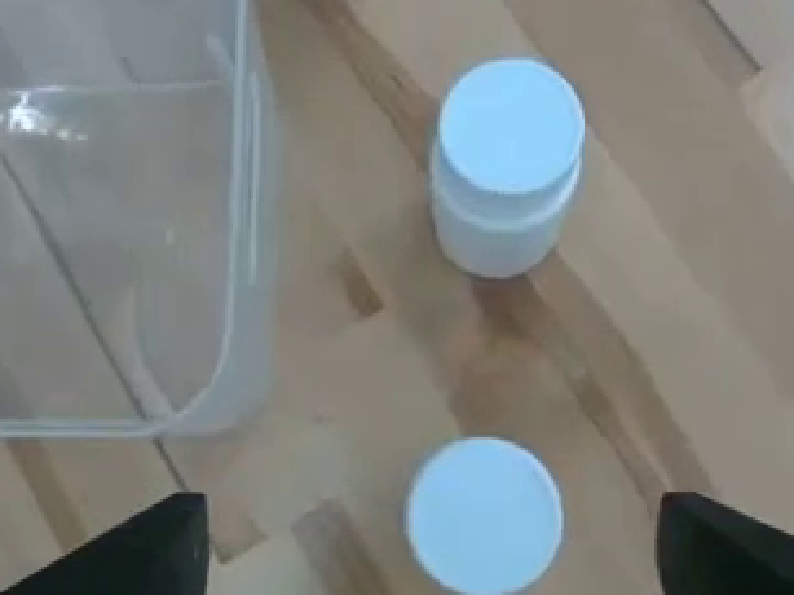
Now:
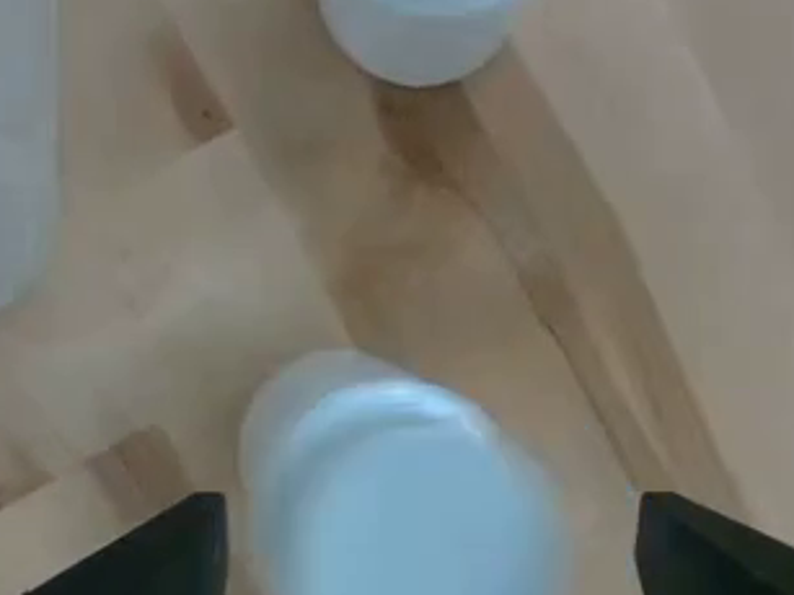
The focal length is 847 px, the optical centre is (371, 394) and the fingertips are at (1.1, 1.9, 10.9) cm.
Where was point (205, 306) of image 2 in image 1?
[368, 418]
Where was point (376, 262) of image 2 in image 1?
[479, 384]
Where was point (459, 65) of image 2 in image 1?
[524, 263]
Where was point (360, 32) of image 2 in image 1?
[461, 246]
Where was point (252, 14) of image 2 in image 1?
[395, 238]
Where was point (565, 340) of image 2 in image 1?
[605, 429]
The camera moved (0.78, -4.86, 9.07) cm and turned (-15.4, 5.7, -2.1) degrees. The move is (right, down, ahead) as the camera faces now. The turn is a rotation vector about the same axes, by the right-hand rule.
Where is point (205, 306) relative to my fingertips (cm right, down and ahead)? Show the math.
In image 1: (368, 418)
Lens distortion: small
Without the rotation = (368, 418) rotated by (15.4, -5.7, 2.1) degrees = (285, 184)
Shift in y = 184 − 306 = -122 px
Pixels from centre = 184 − 394 = -210 px
Depth = (focal length × move down − pixels from centre × move ahead) / shift = (847 × (-4.86) − (-210) × 9.07) / (-122) = (-4116.42 − (-1904.7)) / (-122) = -2211.72 / (-122) = 18.1 cm
Right of the camera = (x − centre x) × depth / focal length = (205 − 371) × 18.1 / 847 = -3.5 cm
Down from the camera = (y − centre y) × depth / focal length = (306 − 394) × 18.1 / 847 = -1.9 cm
From the fingertips = (right, down, depth) − fingertips = (-3.5, -1.9, 18.1) − (1.1, 1.9, 10.9) = (-4.6, -3.8, 7.2) cm
If I closed now, would that point be between the fingertips? no
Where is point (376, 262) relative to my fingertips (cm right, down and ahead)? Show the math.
In image 1: (479, 384)
Lens distortion: small
Without the rotation = (479, 384) rotated by (15.4, -5.7, 2.1) degrees = (401, 153)
Shift in y = 153 − 262 = -109 px
Pixels from centre = 153 − 394 = -241 px
Depth = (focal length × move down − pixels from centre × move ahead) / shift = (847 × (-4.86) − (-241) × 9.07) / (-109) = (-4116.42 − (-2185.87)) / (-109) = -1930.55 / (-109) = 17.7 cm
Right of the camera = (x − centre x) × depth / focal length = (376 − 371) × 17.7 / 847 = 0.1 cm
Down from the camera = (y − centre y) × depth / focal length = (262 − 394) × 17.7 / 847 = -2.8 cm
From the fingertips = (right, down, depth) − fingertips = (0.1, -2.8, 17.7) − (1.1, 1.9, 10.9) = (-1.0, -4.7, 6.8) cm
If I closed now, would that point be between the fingertips? no
